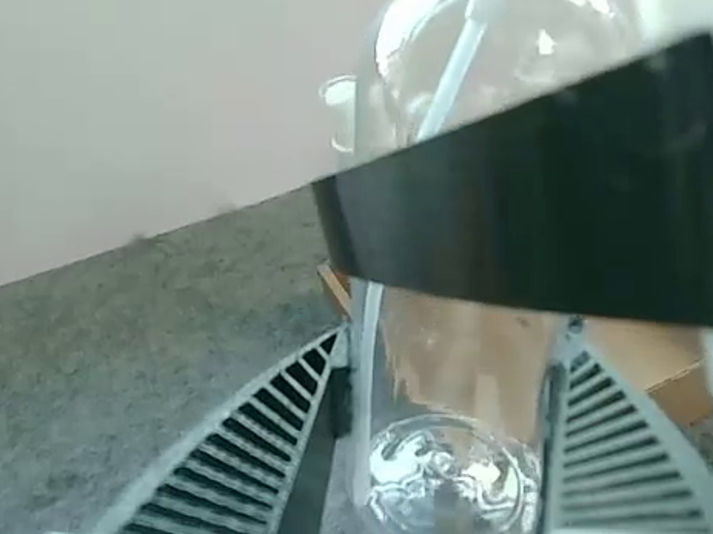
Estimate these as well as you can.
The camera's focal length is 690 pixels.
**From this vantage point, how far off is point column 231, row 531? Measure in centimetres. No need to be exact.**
The depth is 9 cm.

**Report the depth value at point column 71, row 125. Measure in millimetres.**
The camera is 457 mm from point column 71, row 125.

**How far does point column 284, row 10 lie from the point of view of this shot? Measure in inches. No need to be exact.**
Estimated at 18 in.

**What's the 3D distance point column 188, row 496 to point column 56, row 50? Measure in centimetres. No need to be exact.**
Somewhere around 41 cm.

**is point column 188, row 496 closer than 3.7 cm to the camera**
nope

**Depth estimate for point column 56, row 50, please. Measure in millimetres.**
428 mm or so.

